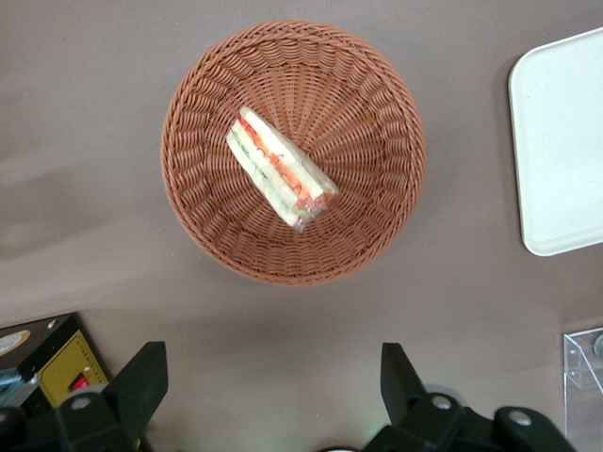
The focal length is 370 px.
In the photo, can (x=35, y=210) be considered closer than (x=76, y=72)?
No

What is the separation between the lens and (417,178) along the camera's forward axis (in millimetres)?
406

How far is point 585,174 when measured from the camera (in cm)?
46.4

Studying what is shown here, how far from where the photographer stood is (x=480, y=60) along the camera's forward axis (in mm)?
419

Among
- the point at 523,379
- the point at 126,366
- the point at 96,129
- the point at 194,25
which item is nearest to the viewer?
the point at 126,366

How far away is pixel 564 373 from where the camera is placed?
0.576 meters

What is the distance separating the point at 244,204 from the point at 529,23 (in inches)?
15.23

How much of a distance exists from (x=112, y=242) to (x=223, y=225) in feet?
0.535

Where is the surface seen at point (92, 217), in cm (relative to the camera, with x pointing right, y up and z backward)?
(-28.0, 1.7, -48.2)

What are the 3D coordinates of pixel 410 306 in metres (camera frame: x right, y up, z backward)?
(0.155, -0.110, -0.533)

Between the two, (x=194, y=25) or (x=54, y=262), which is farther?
(x=54, y=262)

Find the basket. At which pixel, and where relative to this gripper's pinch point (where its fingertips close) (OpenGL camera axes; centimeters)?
(203, 226), offset (-11.0, 5.8, -27.7)

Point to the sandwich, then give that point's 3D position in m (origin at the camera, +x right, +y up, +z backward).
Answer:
(281, 169), at (-0.022, 0.060, -0.360)

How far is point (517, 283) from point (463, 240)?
0.112m

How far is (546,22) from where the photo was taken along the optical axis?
40.6 cm

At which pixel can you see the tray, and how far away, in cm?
(561,142), 45.0 cm

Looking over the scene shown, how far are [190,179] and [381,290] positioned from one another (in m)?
0.299

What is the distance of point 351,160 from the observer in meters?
0.445

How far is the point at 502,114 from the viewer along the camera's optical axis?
0.440 meters

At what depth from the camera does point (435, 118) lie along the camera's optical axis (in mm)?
441
